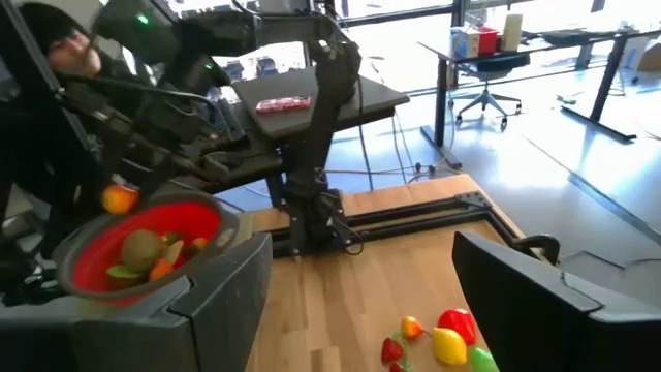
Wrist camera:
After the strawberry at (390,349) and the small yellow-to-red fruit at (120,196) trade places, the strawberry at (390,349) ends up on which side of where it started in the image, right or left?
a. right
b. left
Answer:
b
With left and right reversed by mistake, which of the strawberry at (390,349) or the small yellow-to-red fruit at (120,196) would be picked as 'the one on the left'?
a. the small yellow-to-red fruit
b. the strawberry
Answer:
b
